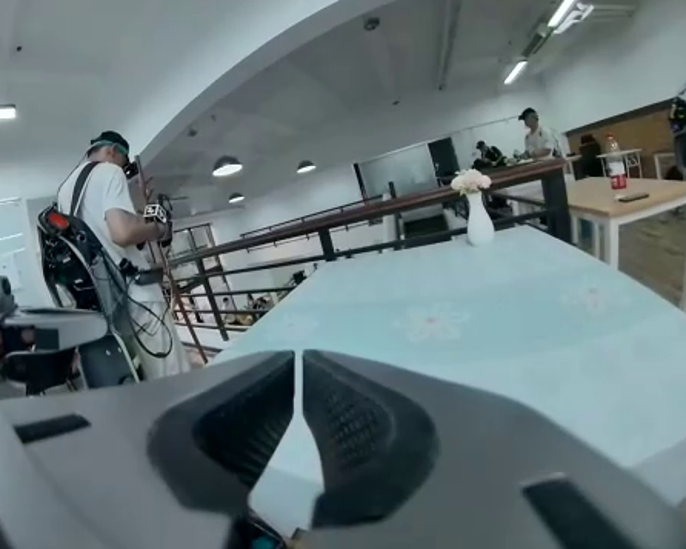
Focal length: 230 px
- closest to lens, the white vase or the point at (185, 97): The white vase.
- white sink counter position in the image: No white sink counter in this image.
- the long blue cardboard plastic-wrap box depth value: Not in view.
